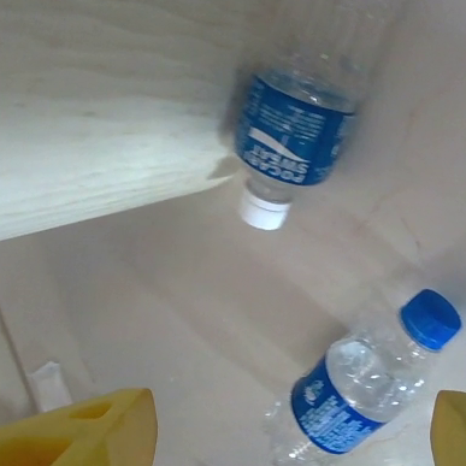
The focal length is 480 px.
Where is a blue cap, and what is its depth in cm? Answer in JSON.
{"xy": [430, 319], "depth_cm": 25.0}
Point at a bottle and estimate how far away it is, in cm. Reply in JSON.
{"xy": [371, 371], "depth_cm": 26.3}
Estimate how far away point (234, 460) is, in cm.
43.3
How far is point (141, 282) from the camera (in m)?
0.466
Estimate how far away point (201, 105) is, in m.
0.265
